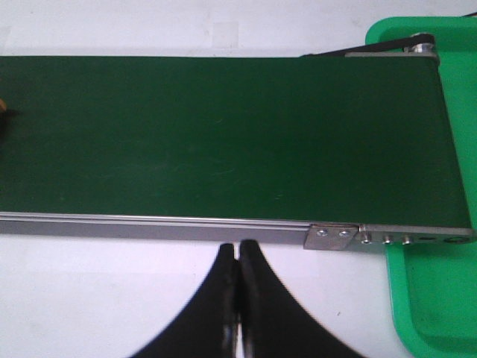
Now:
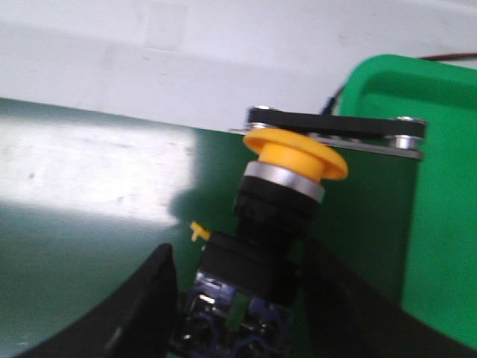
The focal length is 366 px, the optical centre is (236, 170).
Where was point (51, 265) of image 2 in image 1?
[167, 155]
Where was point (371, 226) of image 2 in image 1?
[407, 105]
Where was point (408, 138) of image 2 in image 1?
[420, 46]
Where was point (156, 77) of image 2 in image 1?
hidden
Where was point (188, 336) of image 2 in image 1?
on the gripper
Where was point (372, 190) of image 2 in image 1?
[401, 82]
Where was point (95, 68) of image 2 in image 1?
hidden
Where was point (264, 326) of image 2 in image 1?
moved
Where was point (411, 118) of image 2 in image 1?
[419, 35]
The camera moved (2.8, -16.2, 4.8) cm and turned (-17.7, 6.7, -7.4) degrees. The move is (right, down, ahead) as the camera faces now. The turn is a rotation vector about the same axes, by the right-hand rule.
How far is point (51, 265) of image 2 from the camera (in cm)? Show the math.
Same point in image 1: (167, 155)
Lens distortion: small
With the camera's turn undone = (167, 155) rotated by (17.7, -6.7, 7.4) degrees = (125, 21)
Disparity in y = 21 − 265 = -244 px
Pixels from centre = 21 − 170 = -149 px
Depth = (focal length × move down − pixels from centre × move ahead) ÷ disparity = (366 × (-16.2) − (-149) × 4.8) ÷ (-244) = (-5929.2 − (-715.2)) ÷ (-244) = -5214 ÷ (-244) = 21.4 cm
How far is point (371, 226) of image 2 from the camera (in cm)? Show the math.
Same point in image 1: (407, 105)
Lens distortion: small
With the camera's turn undone = (407, 105) rotated by (17.7, -6.7, 7.4) degrees = (386, 7)
Disparity in y = 7 − 226 = -219 px
Pixels from centre = 7 − 170 = -163 px
Depth = (focal length × move down − pixels from centre × move ahead) ÷ disparity = (366 × (-16.2) − (-163) × 4.8) ÷ (-219) = (-5929.2 − (-782.4)) ÷ (-219) = -5146.8 ÷ (-219) = 23.5 cm
